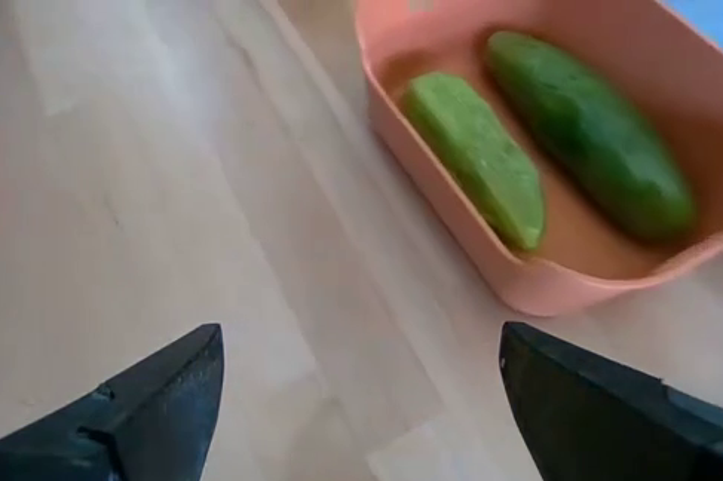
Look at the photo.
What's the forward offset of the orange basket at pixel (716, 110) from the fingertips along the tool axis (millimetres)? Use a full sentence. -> Counting only the direction the gripper points, the orange basket at pixel (716, 110) is ahead of the jaw tips by 156mm.
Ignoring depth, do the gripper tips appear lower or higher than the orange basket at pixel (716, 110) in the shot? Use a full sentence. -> The gripper tips are lower in the shot.
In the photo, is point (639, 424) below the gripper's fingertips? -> Yes.
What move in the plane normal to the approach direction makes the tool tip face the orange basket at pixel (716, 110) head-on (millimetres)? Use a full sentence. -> Lining the jaws up with the orange basket at pixel (716, 110) requires a translation of 189mm right and 45mm up.
